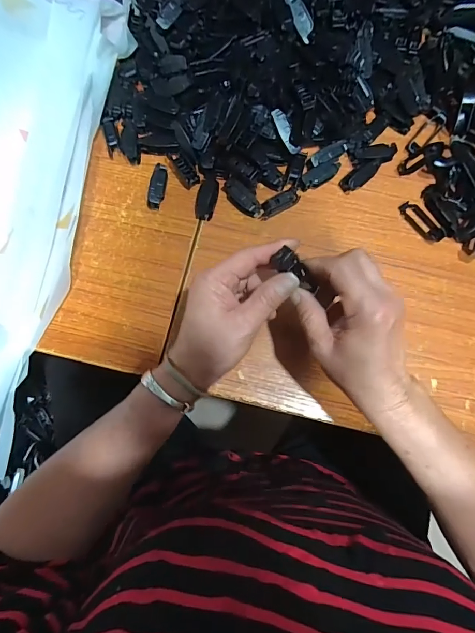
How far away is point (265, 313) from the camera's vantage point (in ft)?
0.96

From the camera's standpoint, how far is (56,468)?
0.29m

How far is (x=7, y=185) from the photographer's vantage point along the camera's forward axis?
0.41m

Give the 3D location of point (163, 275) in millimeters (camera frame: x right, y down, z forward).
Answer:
(-81, -44, 402)

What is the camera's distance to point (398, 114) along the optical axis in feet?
1.39

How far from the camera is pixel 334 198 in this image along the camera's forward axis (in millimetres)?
421

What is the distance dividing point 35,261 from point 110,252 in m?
0.08

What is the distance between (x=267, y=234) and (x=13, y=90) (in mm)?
317

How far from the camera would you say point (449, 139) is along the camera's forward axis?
424 mm

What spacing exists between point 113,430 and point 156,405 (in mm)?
39

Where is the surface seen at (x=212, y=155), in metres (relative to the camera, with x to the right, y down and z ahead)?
(-0.028, -0.182, 0.416)

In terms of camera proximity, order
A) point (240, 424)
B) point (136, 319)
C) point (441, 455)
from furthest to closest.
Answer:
point (240, 424), point (136, 319), point (441, 455)

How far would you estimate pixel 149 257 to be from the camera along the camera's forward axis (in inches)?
15.97

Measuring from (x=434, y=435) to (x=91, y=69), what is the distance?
19.58 inches

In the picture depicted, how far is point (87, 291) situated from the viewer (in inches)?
15.73

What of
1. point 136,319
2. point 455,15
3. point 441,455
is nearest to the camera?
point 441,455

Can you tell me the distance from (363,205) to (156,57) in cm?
28.5

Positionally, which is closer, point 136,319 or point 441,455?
point 441,455

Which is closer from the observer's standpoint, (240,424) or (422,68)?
(422,68)

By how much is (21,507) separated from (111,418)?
0.09m

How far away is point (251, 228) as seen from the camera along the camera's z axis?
412 mm

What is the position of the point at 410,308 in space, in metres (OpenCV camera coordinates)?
(0.184, -0.009, 0.393)
